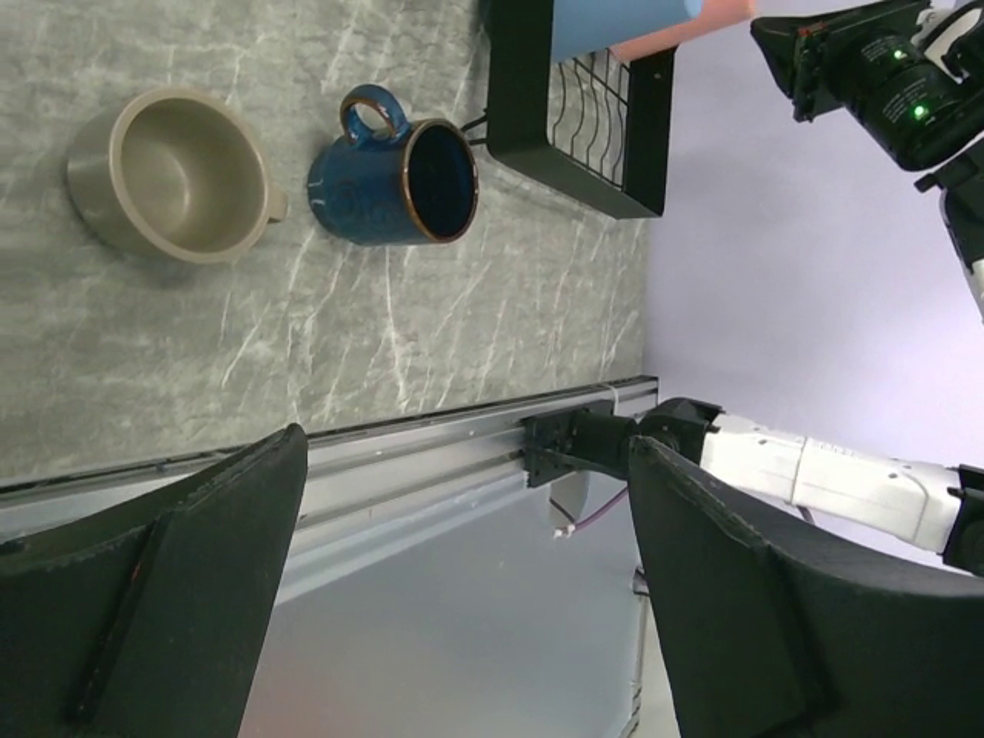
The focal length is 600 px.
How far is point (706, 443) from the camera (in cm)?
53.8
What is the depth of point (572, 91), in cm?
59.2
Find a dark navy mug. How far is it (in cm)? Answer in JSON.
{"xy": [402, 183], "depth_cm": 29.5}
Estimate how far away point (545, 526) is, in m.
0.63
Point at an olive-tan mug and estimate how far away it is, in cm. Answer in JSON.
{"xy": [169, 177], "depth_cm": 26.8}
